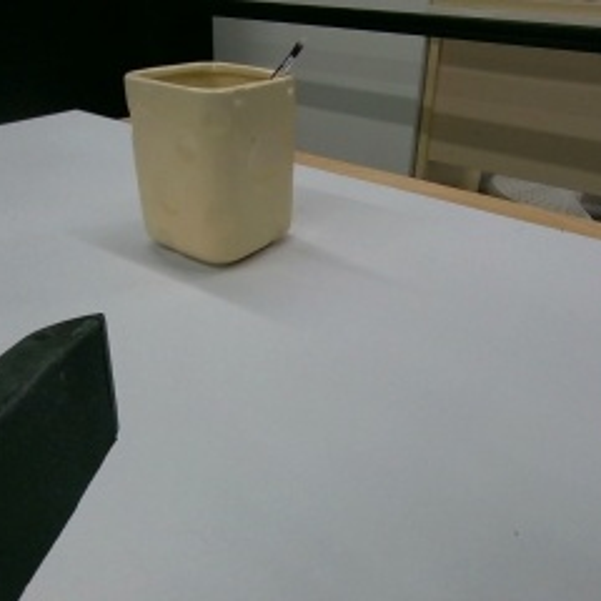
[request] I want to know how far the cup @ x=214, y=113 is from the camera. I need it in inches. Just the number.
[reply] 11.4
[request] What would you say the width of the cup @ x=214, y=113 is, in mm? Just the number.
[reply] 95
